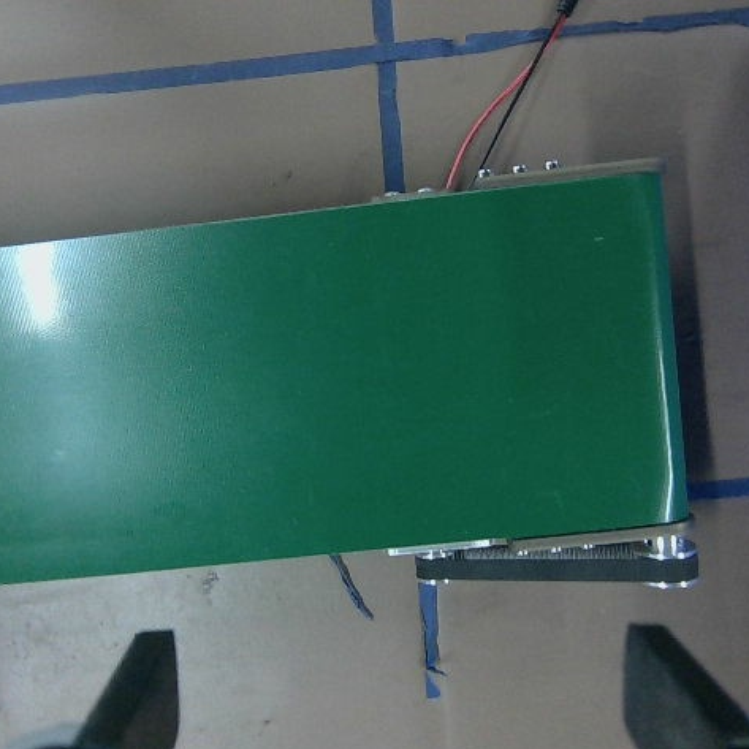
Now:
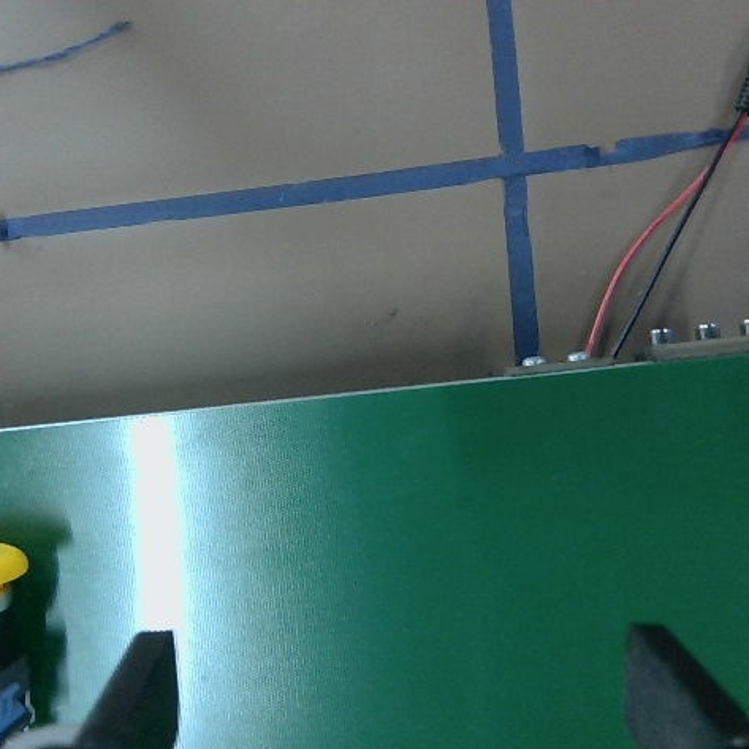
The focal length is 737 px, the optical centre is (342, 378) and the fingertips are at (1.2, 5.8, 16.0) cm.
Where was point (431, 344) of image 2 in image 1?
[319, 200]
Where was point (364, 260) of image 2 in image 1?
[264, 130]
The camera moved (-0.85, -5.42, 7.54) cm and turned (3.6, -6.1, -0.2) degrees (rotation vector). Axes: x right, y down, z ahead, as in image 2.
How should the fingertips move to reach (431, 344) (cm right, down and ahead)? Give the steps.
In image 1: (319, 200)
Lens distortion: small
With the camera's turn undone = (319, 200) rotated by (-3.6, 6.1, 0.2) degrees = (398, 248)
Parallax in y = 248 - 344 = -96 px
Pixels from centre = 248 - 378 = -130 px
Depth = (focal length * move down - pixels from centre * move ahead) / parallax = (737 * (-5.42) - (-130) * 7.54) / (-96) = (-3994.54 - (-980.2)) / (-96) = -3014.34 / (-96) = 31.4 cm
Right of the camera = (x - centre x) * depth / focal length = (431 - 342) * 31.4 / 737 = 3.8 cm
Down from the camera = (y - centre y) * depth / focal length = (344 - 378) * 31.4 / 737 = -1.4 cm
Offset = (right, down, depth) - fingertips = (3.8, -1.4, 31.4) - (1.2, 5.8, 16.0) = (2.6, -7.2, 15.4) cm
Between the fingers? no
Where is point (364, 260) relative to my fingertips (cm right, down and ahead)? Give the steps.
In image 1: (264, 130)
Lens distortion: small
With the camera's turn undone = (264, 130) rotated by (-3.6, 6.1, 0.2) degrees = (344, 182)
Parallax in y = 182 - 260 = -78 px
Pixels from centre = 182 - 378 = -196 px
Depth = (focal length * move down - pixels from centre * move ahead) / parallax = (737 * (-5.42) - (-196) * 7.54) / (-78) = (-3994.54 - (-1477.84)) / (-78) = -2516.7 / (-78) = 32.3 cm
Right of the camera = (x - centre x) * depth / focal length = (364 - 342) * 32.3 / 737 = 1.0 cm
Down from the camera = (y - centre y) * depth / focal length = (260 - 378) * 32.3 / 737 = -5.2 cm
Offset = (right, down, depth) - fingertips = (1.0, -5.2, 32.3) - (1.2, 5.8, 16.0) = (-0.2, -11.0, 16.3) cm
Between the fingers? no
